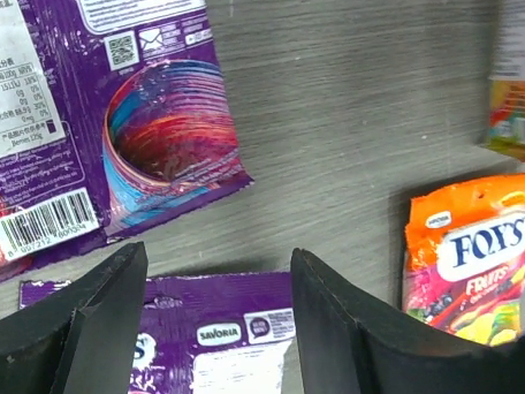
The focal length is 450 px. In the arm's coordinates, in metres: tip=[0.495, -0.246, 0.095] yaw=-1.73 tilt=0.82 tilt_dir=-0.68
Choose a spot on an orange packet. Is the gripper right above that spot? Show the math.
Orange packet: pixel (469, 229)
Going straight down, the gripper lands at: (159, 220)
Gap right in the image ≈ 0.219 m
Gap up in the image ≈ -0.029 m
Image right, in the arm's axes = (cos(yaw), sin(yaw)) = (cos(-1.73), sin(-1.73)) = (-0.159, -0.987)
Image up, in the arm's axes = (-sin(yaw), cos(yaw)) = (0.987, -0.159)
Move = gap right × image right + gap up × image up = 0.219 × (-0.159, -0.987) + (-0.029) × (0.987, -0.159) = (-0.063, -0.212) m
New position = tip + move = (0.495, -0.246) + (-0.063, -0.212) = (0.432, -0.458) m
Distance to move = √((-0.063)² + (-0.212)²) = 0.221 m
Lined up (within 0.02 m)? 0.221 ≥ 0.02, so no
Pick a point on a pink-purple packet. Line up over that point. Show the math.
Pink-purple packet: pixel (52, 119)
Going straight down, the gripper lands at: (159, 220)
Gap right in the image ≈ -0.043 m
Gap up in the image ≈ 0.043 m
Image right, in the arm's axes = (cos(yaw), sin(yaw)) = (cos(-1.73), sin(-1.73)) = (-0.159, -0.987)
Image up, in the arm's axes = (-sin(yaw), cos(yaw)) = (0.987, -0.159)
Move = gap right × image right + gap up × image up = -0.043 × (-0.159, -0.987) + 0.043 × (0.987, -0.159) = (0.049, 0.036) m
New position = tip + move = (0.495, -0.246) + (0.049, 0.036) = (0.544, -0.210) m
Distance to move = √(0.049² + 0.036²) = 0.061 m
Lined up already (within 0.02 m)? 0.061 ≥ 0.02, so no
